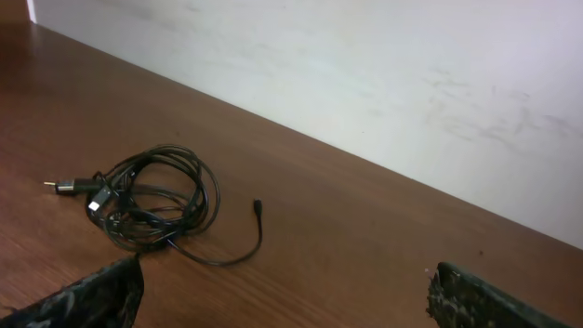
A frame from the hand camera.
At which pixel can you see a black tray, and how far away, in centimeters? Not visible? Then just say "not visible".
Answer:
not visible
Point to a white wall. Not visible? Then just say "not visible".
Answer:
[368, 81]
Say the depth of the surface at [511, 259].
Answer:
I'd estimate 45.2 cm.
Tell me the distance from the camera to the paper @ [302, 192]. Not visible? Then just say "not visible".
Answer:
not visible
